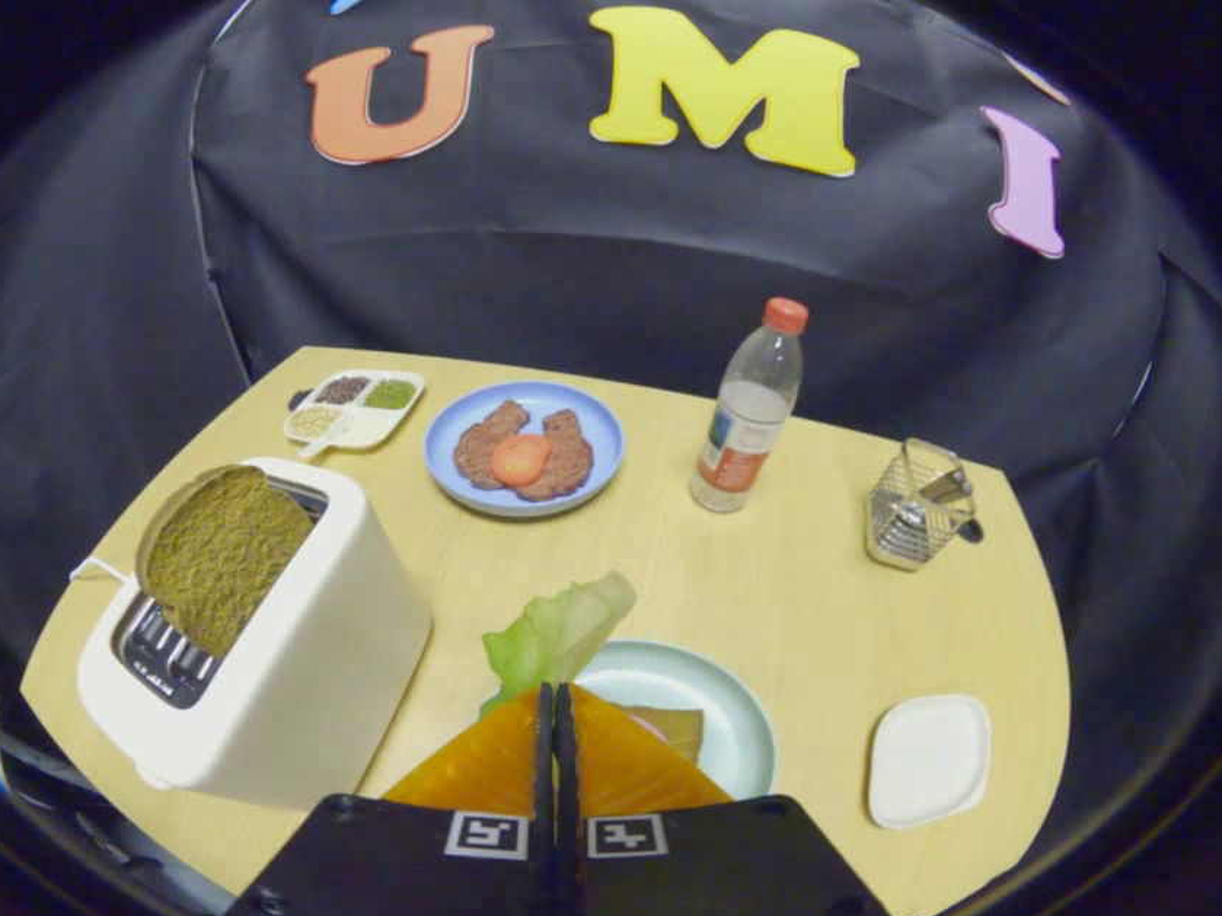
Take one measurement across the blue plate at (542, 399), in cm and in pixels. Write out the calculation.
Physical size ≈ 20.0 cm
Edges: (424, 449), (622, 449)
Size in the image = 622 - 424 = 198 px
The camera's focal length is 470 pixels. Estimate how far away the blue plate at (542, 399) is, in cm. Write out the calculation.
Depth = focal length * physical size / size in the image = 470 * 20.0 / 198 = 47.5 cm
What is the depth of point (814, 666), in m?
0.310
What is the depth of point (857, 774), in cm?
23.0
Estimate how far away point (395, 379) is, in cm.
55.2
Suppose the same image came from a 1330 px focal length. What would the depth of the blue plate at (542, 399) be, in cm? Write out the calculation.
Depth = focal length * physical size / size in the image = 1330 * 20.0 / 198 = 134.3 cm
